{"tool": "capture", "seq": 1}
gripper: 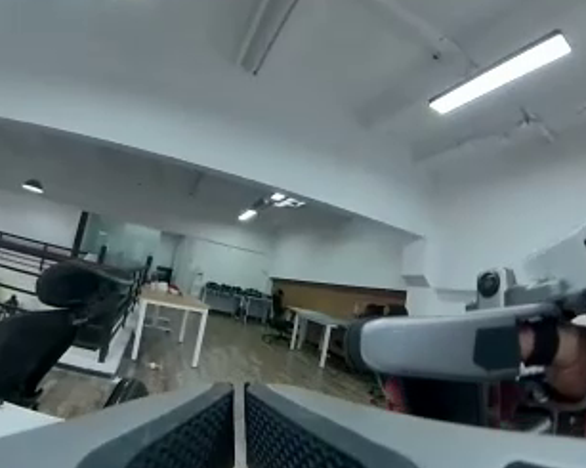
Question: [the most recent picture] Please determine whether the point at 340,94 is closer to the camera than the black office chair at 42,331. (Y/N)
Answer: N

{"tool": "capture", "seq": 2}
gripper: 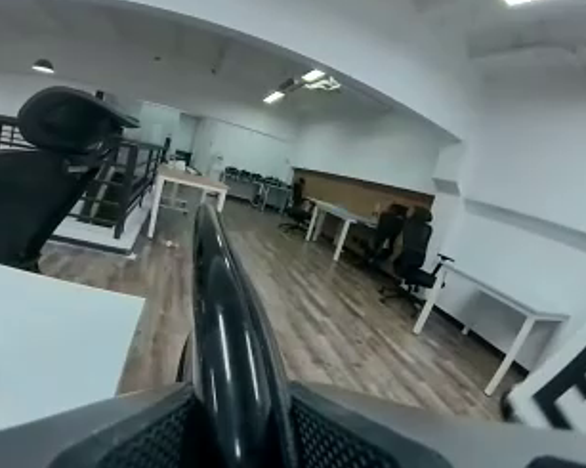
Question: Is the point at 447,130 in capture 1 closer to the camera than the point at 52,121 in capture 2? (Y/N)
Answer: N

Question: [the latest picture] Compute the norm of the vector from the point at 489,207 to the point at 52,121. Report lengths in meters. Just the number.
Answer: 3.87

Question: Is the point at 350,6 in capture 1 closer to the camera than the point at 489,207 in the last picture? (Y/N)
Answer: Y

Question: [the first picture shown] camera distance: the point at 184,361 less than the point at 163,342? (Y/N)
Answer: Y

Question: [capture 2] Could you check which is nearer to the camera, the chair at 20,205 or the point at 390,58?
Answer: chair at 20,205

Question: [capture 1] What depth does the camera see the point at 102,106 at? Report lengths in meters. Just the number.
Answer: 2.27

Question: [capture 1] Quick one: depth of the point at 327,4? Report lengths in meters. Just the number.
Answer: 2.09

